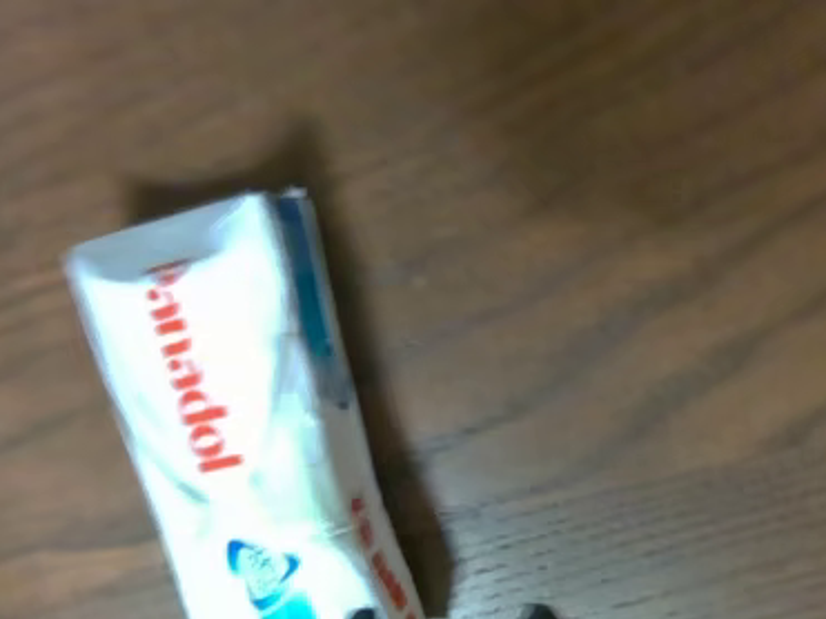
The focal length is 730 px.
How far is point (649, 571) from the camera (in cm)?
18.1
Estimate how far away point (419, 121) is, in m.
0.162
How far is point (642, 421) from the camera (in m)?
0.172
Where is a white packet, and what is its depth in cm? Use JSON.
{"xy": [199, 286], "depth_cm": 14.6}
